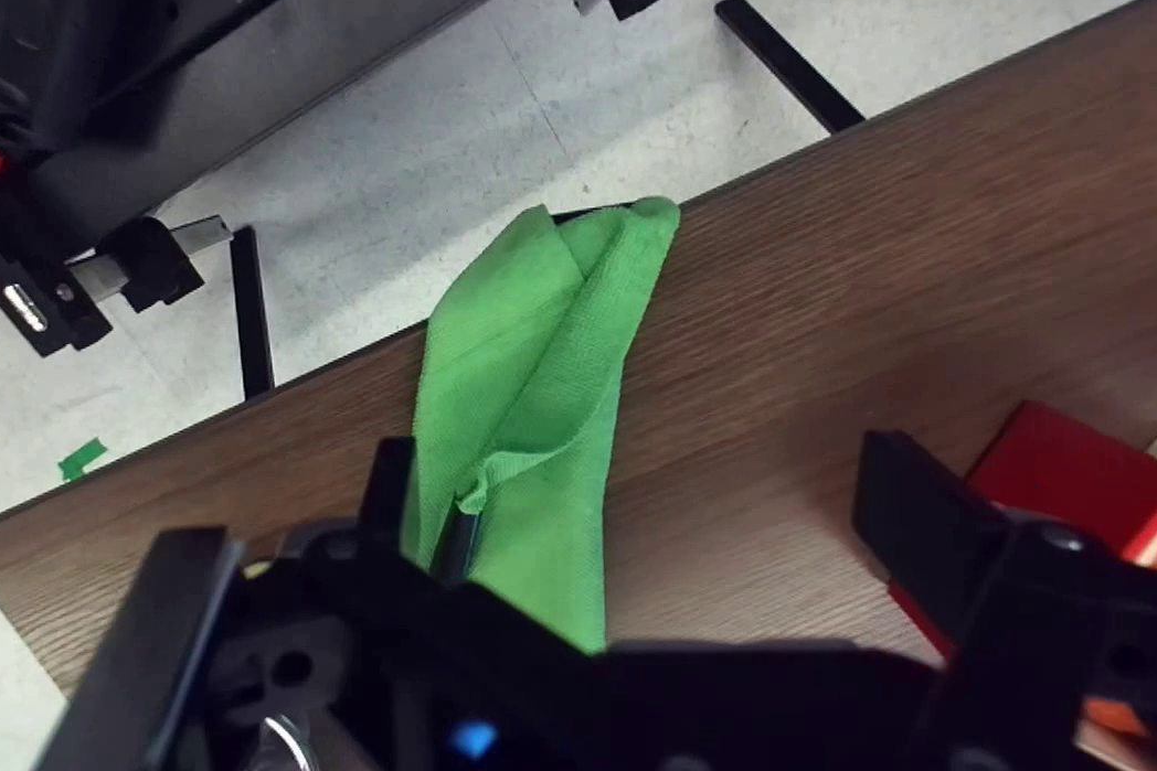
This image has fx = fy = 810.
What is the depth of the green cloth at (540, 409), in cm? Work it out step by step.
True size ≈ 8.6 cm
Endpoints: (418, 388), (614, 423)
Size in pixels = √((614 - 418)² + (423 - 388)²) = 199 px
Depth = focal length × true size / size in pixels = 810 × 8.6 / 199 = 35.0 cm
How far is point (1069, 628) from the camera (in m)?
0.094
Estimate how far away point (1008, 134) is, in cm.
32.9
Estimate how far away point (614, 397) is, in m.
0.346
